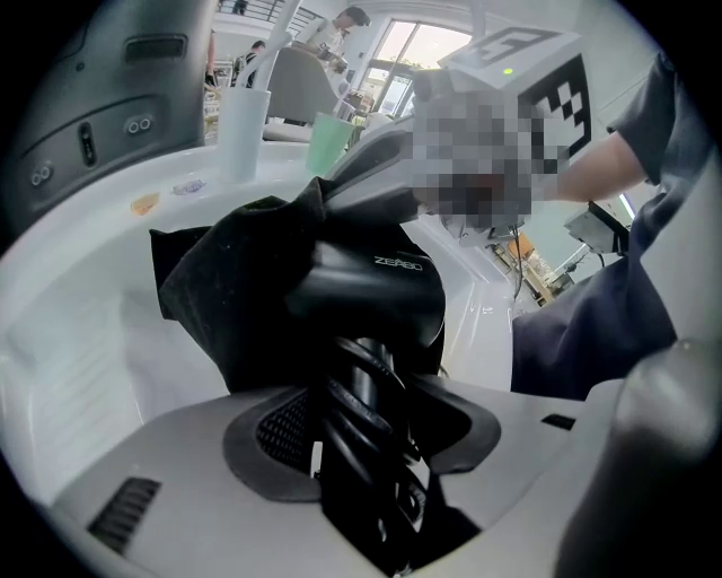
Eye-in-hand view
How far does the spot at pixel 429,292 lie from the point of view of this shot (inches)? 3.9 inches
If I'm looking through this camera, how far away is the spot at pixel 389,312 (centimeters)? 9.8 centimeters
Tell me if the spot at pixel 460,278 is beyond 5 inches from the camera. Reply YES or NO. YES
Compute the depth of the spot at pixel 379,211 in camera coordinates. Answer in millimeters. 96 millimeters
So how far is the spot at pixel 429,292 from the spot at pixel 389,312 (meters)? 0.027 meters
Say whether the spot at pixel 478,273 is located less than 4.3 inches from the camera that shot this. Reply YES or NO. NO
